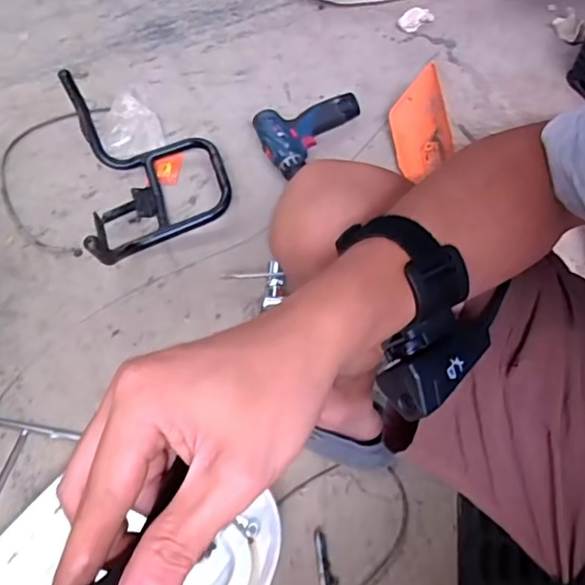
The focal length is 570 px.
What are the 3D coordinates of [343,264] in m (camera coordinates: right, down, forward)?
(0.025, -0.015, 0.276)

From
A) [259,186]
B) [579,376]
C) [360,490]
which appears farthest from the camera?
[259,186]

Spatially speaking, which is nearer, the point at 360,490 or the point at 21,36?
the point at 360,490

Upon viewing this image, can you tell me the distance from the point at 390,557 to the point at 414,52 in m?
0.89

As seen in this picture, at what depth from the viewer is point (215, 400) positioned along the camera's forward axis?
227 mm

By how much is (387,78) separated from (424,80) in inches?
5.02

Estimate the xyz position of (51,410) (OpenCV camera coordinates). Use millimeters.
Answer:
(-303, 143, 762)

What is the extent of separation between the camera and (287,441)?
234 millimetres

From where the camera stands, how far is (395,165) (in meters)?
0.98

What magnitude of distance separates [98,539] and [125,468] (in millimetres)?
26

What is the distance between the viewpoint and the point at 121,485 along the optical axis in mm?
222

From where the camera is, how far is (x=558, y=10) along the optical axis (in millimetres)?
1141

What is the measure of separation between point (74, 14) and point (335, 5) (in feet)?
1.74

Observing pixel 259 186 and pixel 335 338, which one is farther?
pixel 259 186

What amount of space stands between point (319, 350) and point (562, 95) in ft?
3.37

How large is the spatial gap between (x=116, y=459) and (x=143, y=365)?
0.03 meters

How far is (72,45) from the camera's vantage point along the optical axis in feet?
3.49

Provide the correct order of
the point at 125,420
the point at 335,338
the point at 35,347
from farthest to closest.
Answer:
the point at 35,347 → the point at 335,338 → the point at 125,420

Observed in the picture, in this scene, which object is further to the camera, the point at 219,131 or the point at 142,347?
the point at 219,131

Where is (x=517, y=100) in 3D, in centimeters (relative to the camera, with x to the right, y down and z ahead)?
(43.2, -37.0, 102.6)

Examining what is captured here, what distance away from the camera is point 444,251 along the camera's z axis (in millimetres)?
292

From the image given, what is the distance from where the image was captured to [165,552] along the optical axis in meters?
0.22

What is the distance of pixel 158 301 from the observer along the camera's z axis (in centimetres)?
83.5
